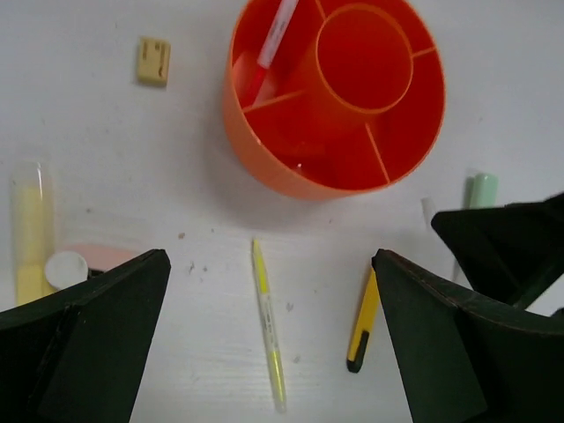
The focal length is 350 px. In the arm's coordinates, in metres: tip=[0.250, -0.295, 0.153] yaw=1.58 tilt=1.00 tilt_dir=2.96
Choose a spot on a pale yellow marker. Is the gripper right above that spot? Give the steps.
Pale yellow marker: at (263, 290)
Going straight down, the gripper lands at: (229, 249)
Error right in the image ≈ 0.029 m
Error up in the image ≈ -0.033 m
Image right, in the arm's axes = (cos(yaw), sin(yaw)) = (cos(1.58), sin(1.58)) = (-0.009, 1.000)
Image up, in the arm's axes = (-sin(yaw), cos(yaw)) = (-1.000, -0.009)
Move = error right × image right + error up × image up = 0.029 × (-0.009, 1.000) + (-0.033) × (-1.000, -0.009) = (0.033, 0.029) m
New position = tip + move = (0.250, -0.295) + (0.033, 0.029) = (0.283, -0.266) m
Length of the move = √(0.033² + 0.029²) = 0.044 m
Lined up (within 0.02 m)? 0.044 ≥ 0.02, so no
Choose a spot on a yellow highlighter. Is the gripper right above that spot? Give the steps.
Yellow highlighter: at (363, 330)
Going straight down, the gripper lands at: (229, 249)
Error right in the image ≈ 0.119 m
Error up in the image ≈ -0.072 m
Image right, in the arm's axes = (cos(yaw), sin(yaw)) = (cos(1.58), sin(1.58)) = (-0.009, 1.000)
Image up, in the arm's axes = (-sin(yaw), cos(yaw)) = (-1.000, -0.009)
Move = error right × image right + error up × image up = 0.119 × (-0.009, 1.000) + (-0.072) × (-1.000, -0.009) = (0.071, 0.120) m
New position = tip + move = (0.250, -0.295) + (0.071, 0.120) = (0.321, -0.175) m
Length of the move = √(0.071² + 0.120²) = 0.139 m
Lined up (within 0.02 m)? 0.139 ≥ 0.02, so no
